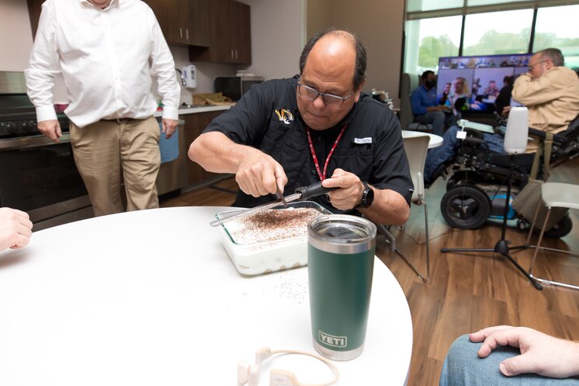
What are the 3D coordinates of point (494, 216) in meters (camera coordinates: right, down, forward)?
(1.72, 0.19, 3.20)

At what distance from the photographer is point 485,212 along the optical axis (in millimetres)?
2999

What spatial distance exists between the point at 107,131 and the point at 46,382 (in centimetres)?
185

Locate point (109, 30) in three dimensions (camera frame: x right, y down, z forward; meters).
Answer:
(-0.98, -0.89, 1.98)

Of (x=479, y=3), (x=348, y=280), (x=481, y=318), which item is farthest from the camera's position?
(x=479, y=3)

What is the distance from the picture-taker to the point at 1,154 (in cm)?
230

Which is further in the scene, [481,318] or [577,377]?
[481,318]

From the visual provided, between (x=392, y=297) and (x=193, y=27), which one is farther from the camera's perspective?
(x=193, y=27)

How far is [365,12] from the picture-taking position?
7.46 m

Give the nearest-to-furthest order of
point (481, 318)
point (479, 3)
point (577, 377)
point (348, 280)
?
point (348, 280) → point (577, 377) → point (481, 318) → point (479, 3)

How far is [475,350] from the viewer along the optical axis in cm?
75

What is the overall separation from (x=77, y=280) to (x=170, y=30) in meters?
3.74

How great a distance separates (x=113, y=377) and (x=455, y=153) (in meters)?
3.53

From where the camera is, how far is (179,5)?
3.90m

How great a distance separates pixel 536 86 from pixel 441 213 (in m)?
1.39

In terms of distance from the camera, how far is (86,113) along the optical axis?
2044mm

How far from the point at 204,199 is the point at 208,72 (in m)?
1.99

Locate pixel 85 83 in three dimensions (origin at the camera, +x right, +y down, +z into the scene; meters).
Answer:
(-1.10, -0.59, 1.98)

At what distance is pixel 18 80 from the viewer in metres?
2.85

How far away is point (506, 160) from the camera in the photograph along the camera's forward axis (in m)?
3.09

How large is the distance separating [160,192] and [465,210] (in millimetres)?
2741

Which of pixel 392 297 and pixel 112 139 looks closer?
pixel 392 297

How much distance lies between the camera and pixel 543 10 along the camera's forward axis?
261 inches
